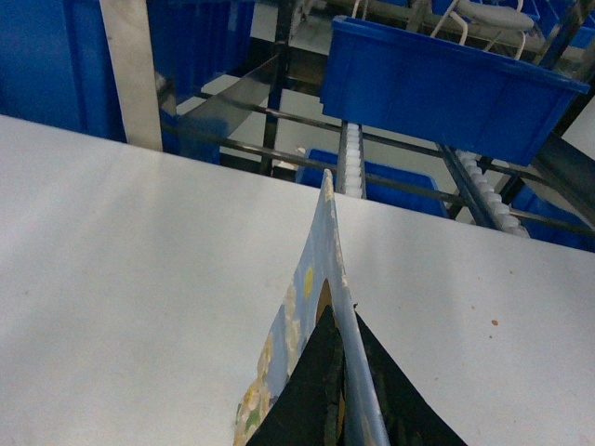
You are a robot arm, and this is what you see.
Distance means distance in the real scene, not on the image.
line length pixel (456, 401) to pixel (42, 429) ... 24 centimeters
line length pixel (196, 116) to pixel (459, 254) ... 35 centimeters
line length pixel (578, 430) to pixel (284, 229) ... 25 centimeters
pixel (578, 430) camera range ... 24 centimeters
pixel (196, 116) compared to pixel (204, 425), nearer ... pixel (204, 425)
